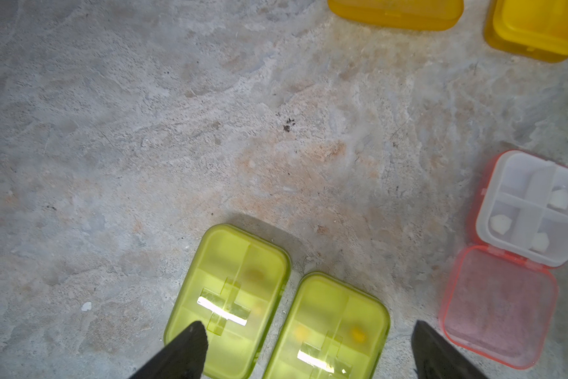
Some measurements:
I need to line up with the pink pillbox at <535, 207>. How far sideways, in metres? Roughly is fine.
0.16 m to the right
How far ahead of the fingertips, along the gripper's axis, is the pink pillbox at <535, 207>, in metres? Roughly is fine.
~0.08 m
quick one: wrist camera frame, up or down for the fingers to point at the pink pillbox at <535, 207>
up
